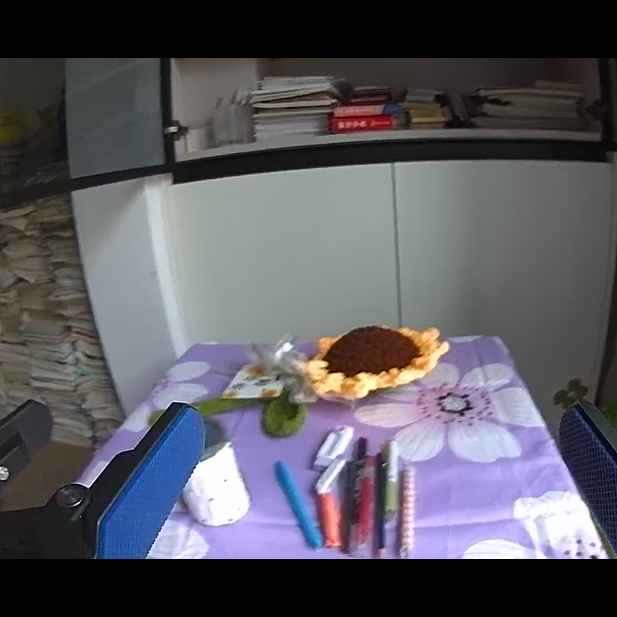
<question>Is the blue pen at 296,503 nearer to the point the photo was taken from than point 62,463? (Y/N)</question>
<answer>Y</answer>
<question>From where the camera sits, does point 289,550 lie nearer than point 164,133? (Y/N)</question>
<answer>Y</answer>
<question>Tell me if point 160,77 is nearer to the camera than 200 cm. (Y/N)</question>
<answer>Y</answer>
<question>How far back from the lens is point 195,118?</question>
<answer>93.9 cm</answer>
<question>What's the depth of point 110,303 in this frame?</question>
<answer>98.7 cm</answer>
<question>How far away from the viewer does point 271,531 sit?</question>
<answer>38.1 cm</answer>
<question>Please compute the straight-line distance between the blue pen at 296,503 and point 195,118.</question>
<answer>88.6 cm</answer>
